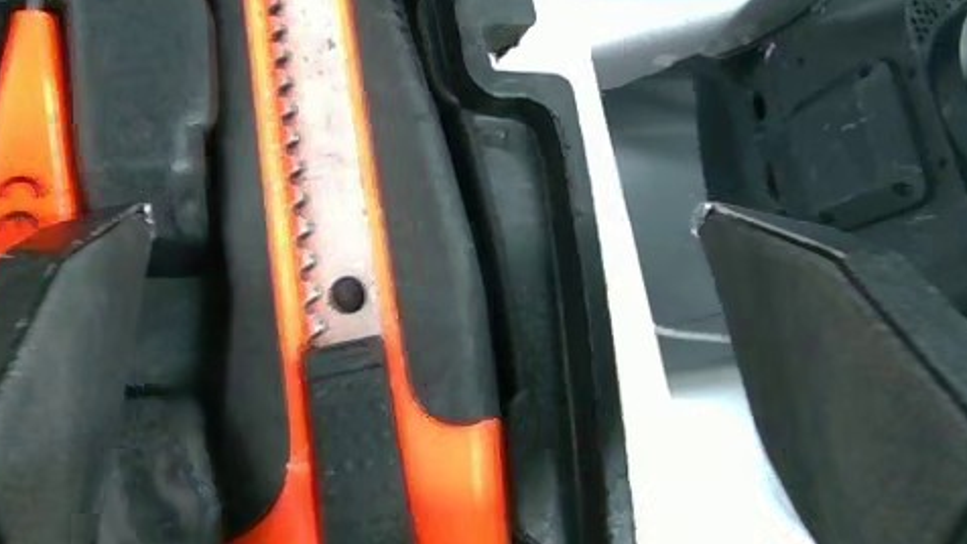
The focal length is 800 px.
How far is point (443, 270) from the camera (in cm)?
10.6
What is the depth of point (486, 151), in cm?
12.2
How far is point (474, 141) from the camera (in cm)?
12.3
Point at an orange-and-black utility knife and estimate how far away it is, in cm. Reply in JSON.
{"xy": [366, 512], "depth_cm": 9.7}
